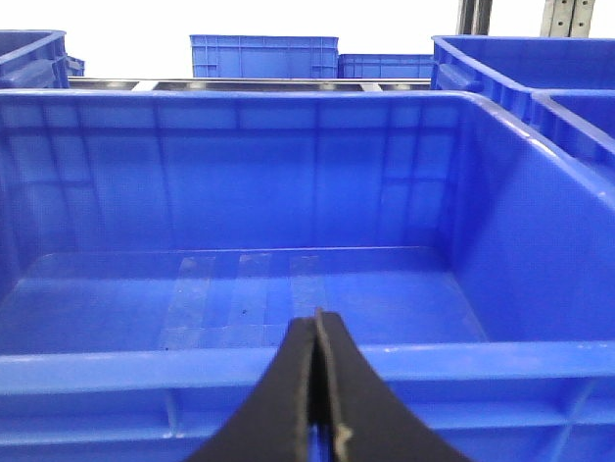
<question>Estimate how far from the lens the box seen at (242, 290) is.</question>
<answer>about 43.7 cm</answer>
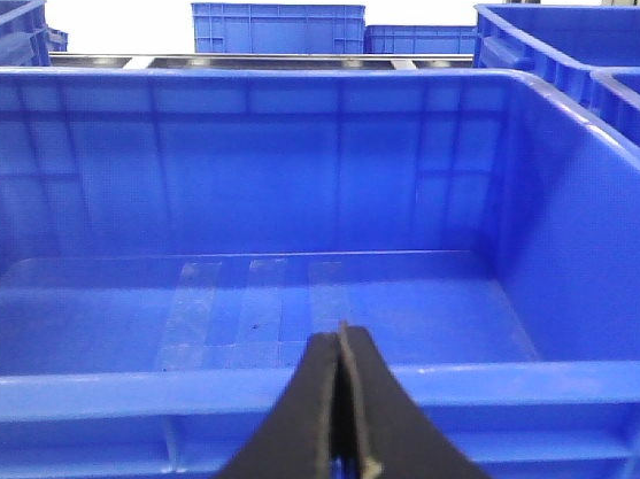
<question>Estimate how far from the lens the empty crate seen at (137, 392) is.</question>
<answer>about 14.9 cm</answer>
